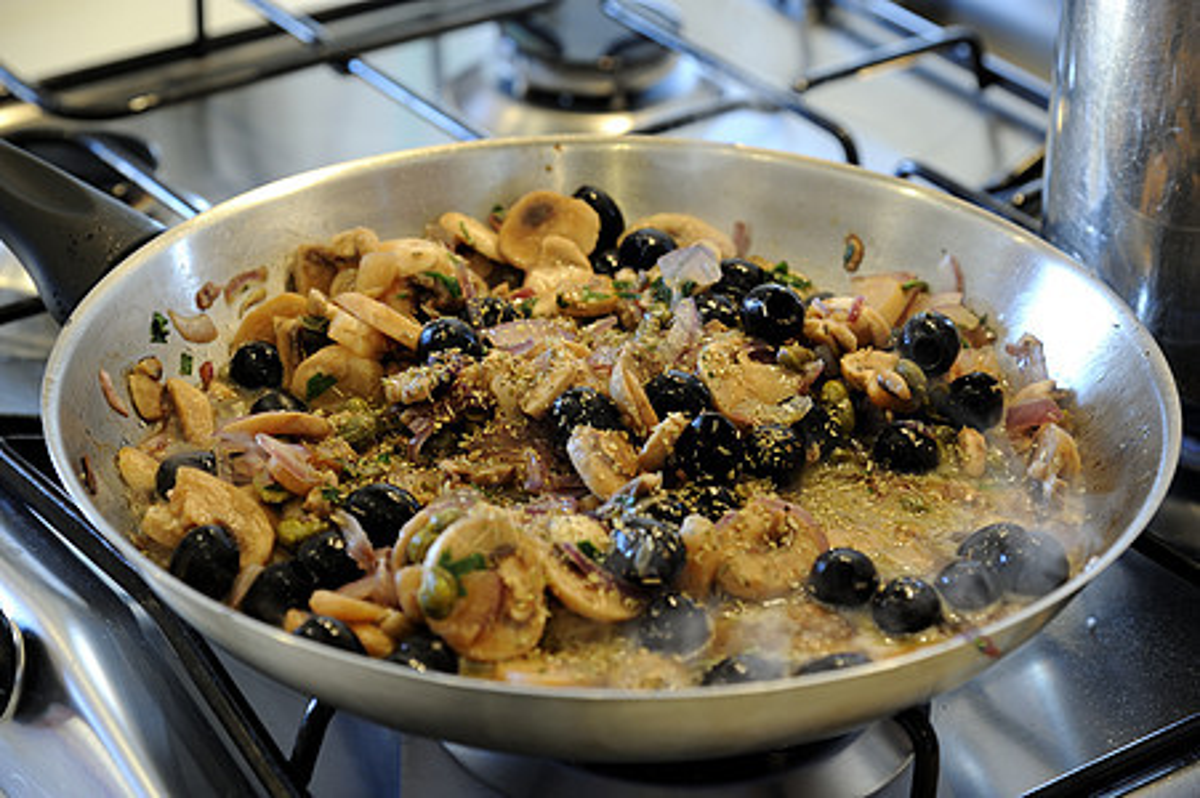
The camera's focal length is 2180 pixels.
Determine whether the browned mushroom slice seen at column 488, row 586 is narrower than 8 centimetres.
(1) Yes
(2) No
(1) Yes
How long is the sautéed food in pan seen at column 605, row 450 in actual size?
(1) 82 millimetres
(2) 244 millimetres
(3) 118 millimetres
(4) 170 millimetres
(2) 244 millimetres
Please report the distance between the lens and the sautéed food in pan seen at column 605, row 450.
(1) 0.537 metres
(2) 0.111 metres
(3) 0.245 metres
(1) 0.537 metres
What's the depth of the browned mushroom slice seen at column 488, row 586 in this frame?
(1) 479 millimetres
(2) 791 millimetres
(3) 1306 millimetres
(1) 479 millimetres
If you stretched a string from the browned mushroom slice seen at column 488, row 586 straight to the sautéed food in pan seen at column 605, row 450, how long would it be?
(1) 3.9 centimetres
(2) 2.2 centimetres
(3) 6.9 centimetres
(3) 6.9 centimetres
